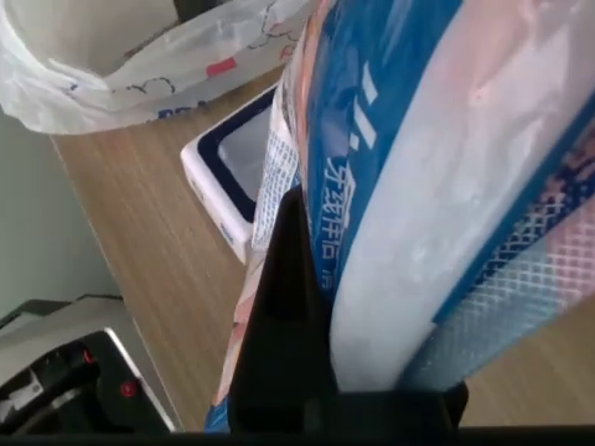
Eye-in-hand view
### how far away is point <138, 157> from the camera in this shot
That's 13.2 in.

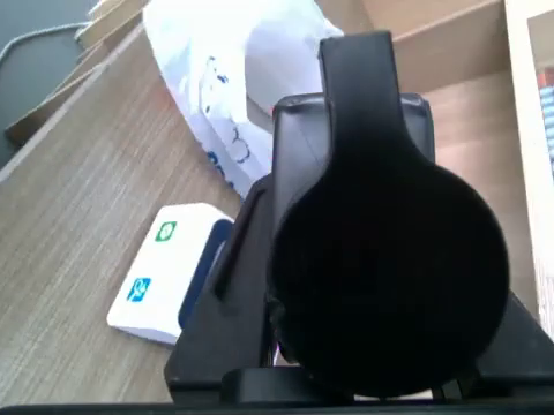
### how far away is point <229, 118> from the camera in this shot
That's 12.2 in.

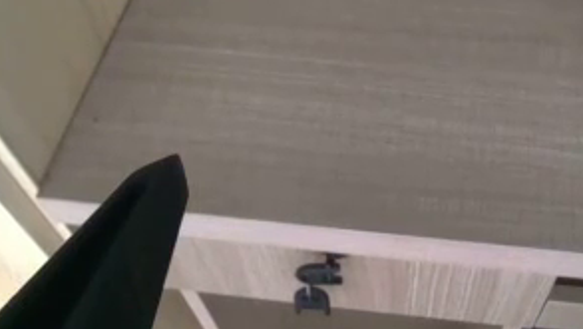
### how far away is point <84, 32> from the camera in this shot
That's 15.9 in.

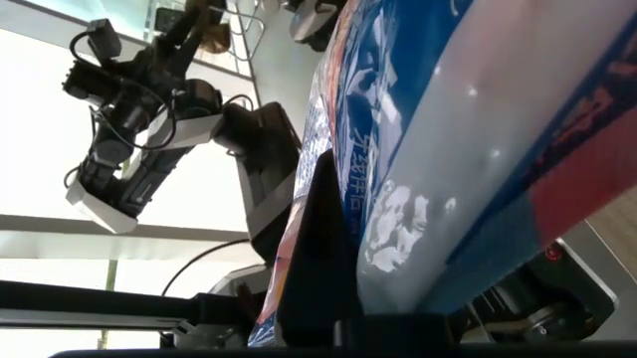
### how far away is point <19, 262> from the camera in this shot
That's 55.8 in.

